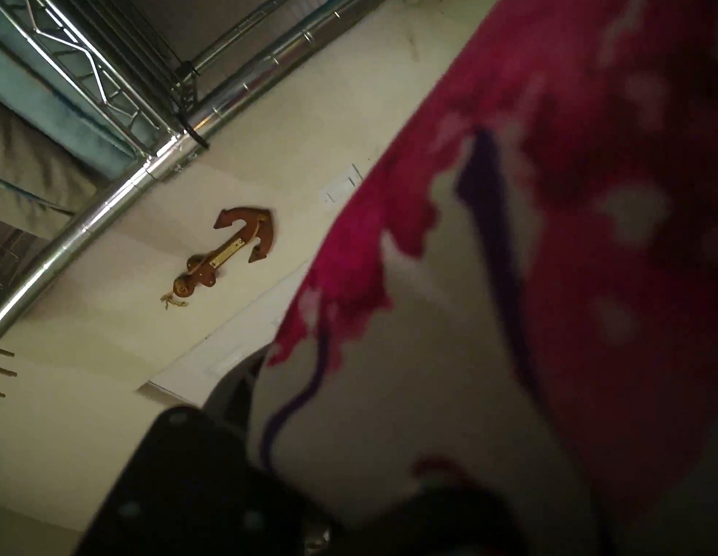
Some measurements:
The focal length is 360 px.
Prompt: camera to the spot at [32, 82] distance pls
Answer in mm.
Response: The depth is 197 mm.

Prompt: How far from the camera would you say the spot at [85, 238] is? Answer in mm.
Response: Approximately 228 mm.

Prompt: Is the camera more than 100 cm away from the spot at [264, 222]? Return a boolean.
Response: False

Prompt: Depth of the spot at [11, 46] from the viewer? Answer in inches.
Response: Its depth is about 6.8 in.

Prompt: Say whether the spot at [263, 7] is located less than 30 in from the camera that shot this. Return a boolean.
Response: True

